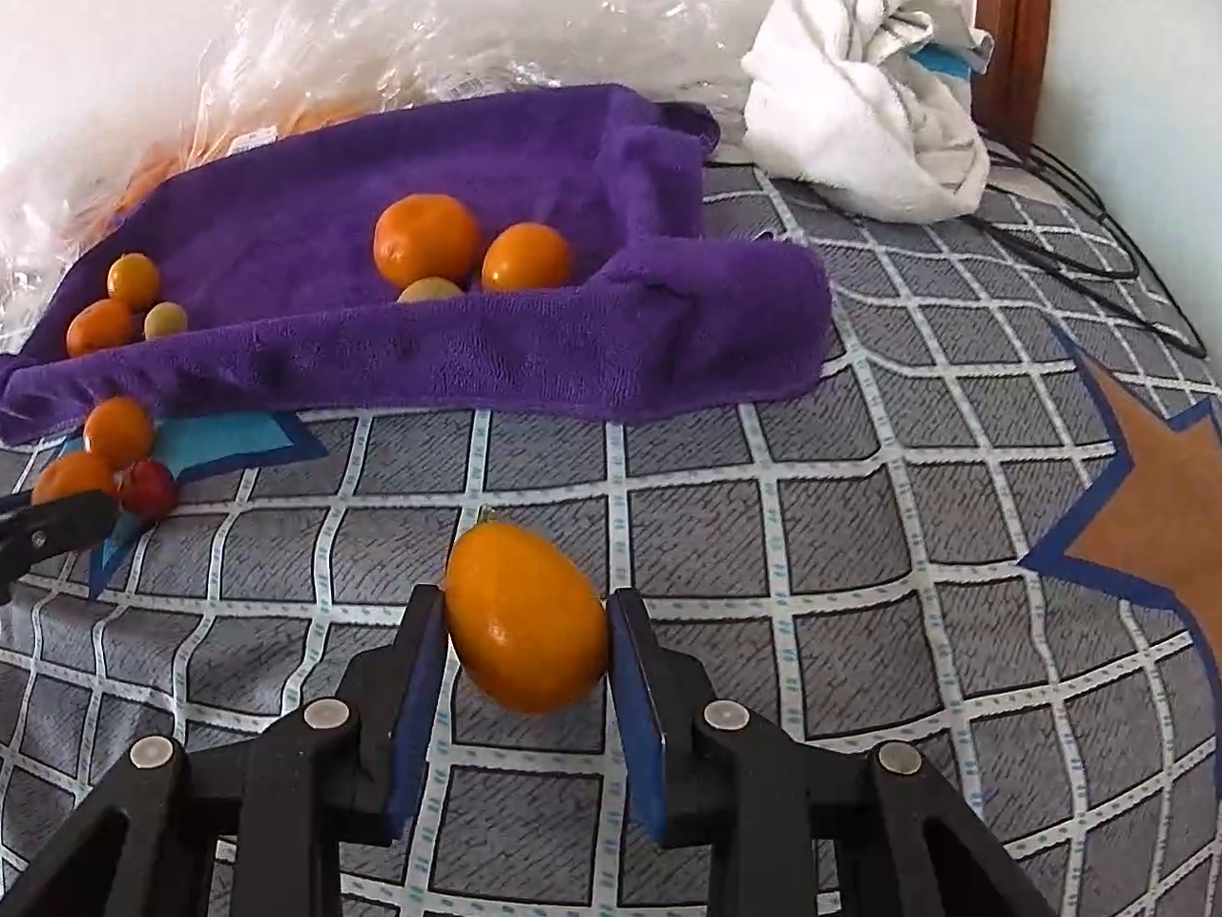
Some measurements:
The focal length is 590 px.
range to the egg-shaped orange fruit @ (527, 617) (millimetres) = 106
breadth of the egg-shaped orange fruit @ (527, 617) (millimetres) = 29
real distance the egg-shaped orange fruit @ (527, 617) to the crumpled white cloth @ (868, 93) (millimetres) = 258
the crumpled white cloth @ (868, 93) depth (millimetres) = 191
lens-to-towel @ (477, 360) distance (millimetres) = 183
